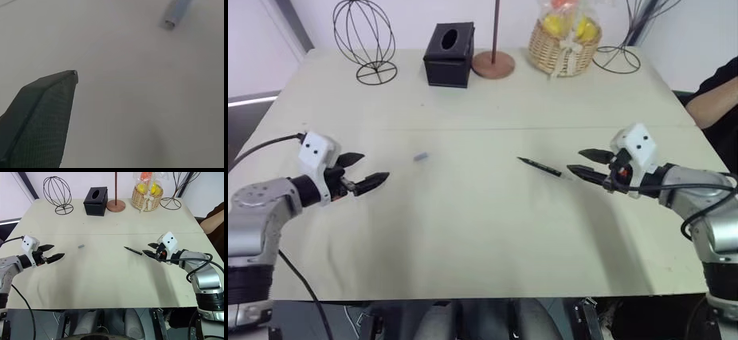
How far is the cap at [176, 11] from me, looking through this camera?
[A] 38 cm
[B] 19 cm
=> B
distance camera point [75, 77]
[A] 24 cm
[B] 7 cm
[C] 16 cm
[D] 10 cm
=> D
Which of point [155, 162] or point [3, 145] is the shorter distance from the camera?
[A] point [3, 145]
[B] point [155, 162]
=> A
